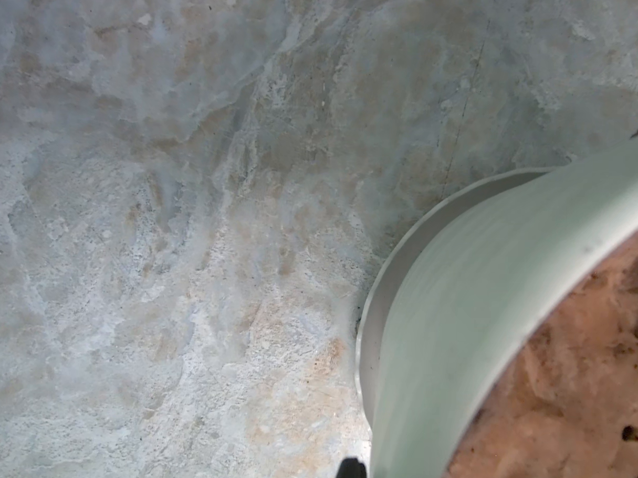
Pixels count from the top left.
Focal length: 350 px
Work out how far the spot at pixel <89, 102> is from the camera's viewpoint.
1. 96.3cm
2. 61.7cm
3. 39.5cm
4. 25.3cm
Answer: 4
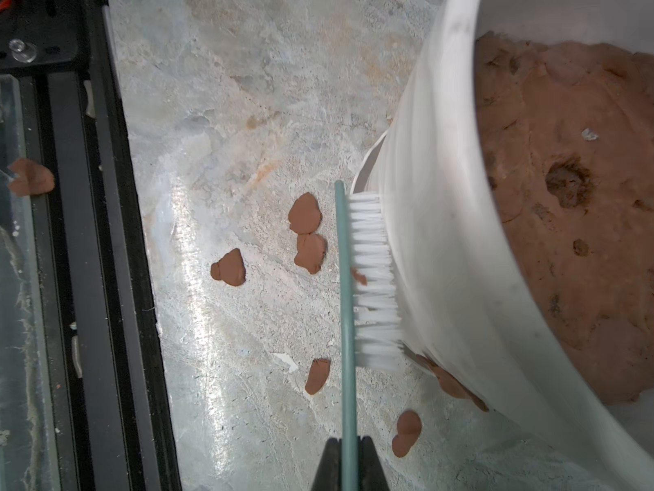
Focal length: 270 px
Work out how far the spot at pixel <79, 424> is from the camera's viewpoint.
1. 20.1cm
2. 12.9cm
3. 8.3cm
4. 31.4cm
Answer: 1
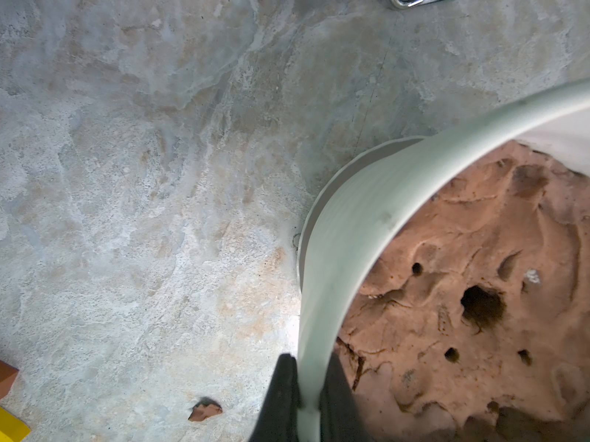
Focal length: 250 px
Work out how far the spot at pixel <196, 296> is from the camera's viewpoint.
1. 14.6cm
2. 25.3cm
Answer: 2
